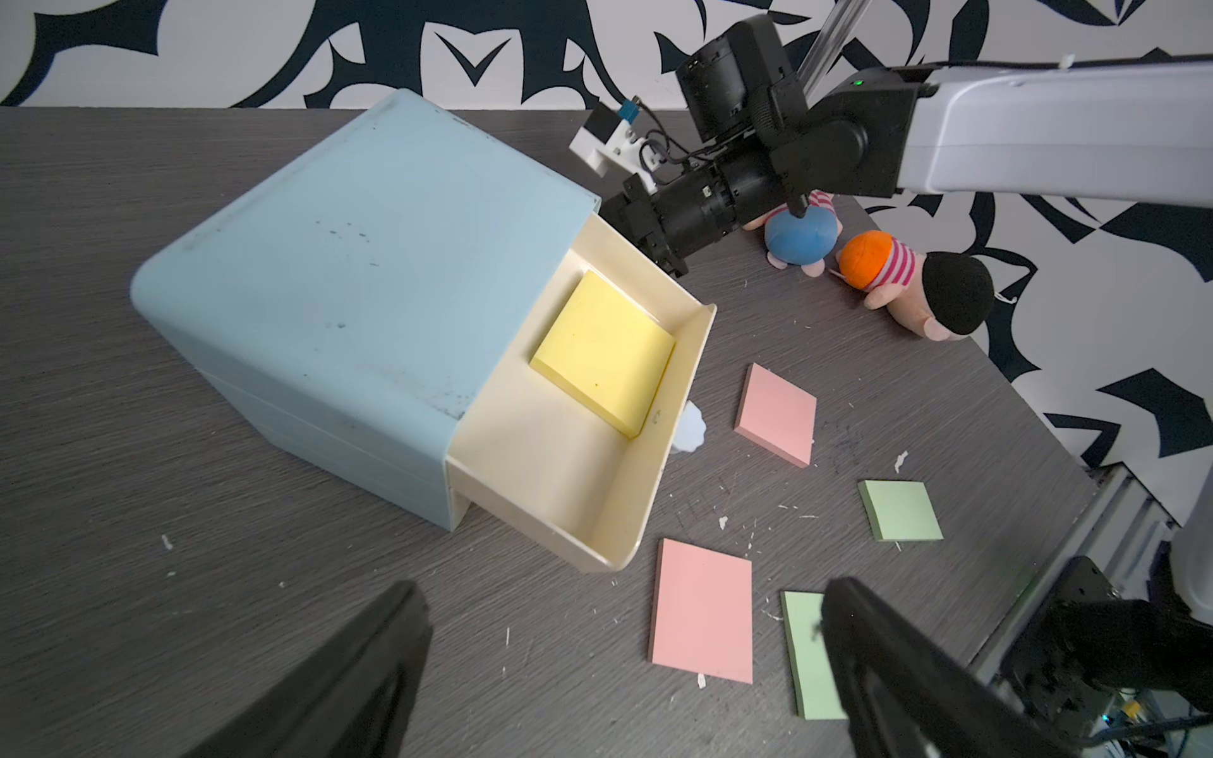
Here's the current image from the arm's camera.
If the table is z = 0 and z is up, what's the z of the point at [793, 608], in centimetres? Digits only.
0.0

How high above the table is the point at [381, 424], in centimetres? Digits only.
16.0

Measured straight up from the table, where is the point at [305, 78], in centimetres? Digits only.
1.9

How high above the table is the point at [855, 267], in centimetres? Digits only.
3.7

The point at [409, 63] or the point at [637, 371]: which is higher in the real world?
point at [637, 371]

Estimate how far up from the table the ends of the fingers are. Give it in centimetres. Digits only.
22.6

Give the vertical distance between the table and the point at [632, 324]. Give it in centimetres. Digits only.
12.0

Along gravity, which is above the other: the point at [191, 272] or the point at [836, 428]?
point at [191, 272]

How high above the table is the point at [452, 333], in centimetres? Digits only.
16.7

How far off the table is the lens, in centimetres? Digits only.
32.8

